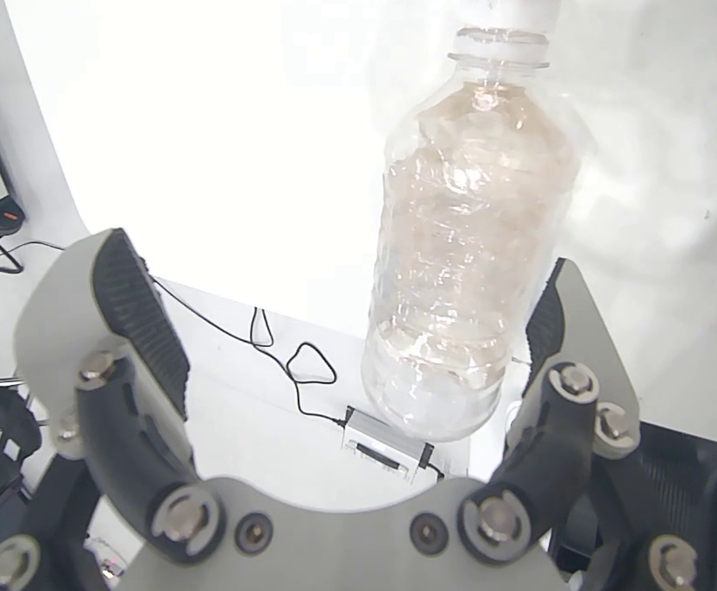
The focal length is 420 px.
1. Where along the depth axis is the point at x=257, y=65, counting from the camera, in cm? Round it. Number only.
19
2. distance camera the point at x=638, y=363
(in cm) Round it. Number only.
20
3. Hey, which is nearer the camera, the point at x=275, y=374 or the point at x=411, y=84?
point at x=411, y=84
